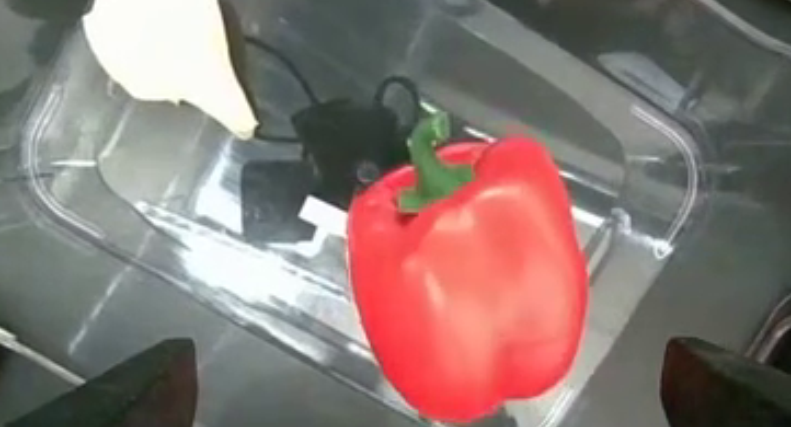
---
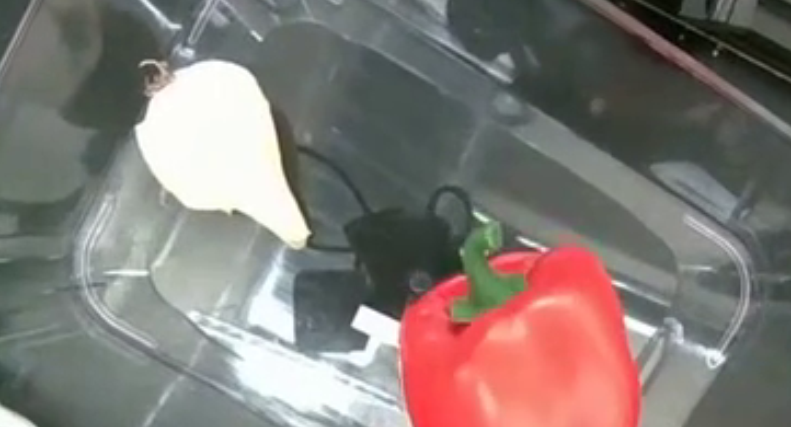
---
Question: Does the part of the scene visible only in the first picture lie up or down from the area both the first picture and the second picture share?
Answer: Down.

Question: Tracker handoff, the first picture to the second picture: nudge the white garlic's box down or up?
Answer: Down.

